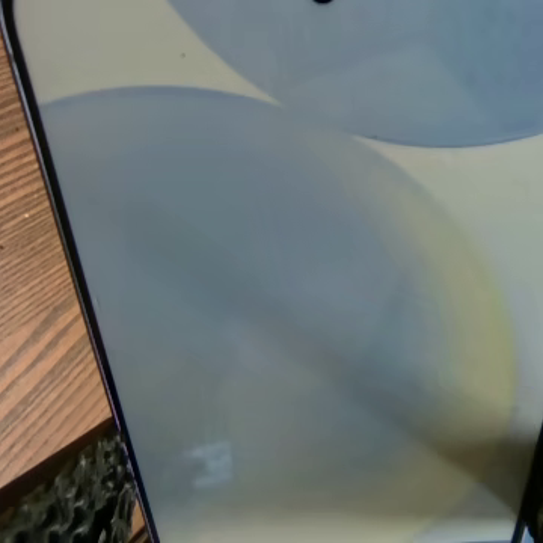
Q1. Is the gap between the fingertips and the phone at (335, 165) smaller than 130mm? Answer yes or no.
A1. Yes

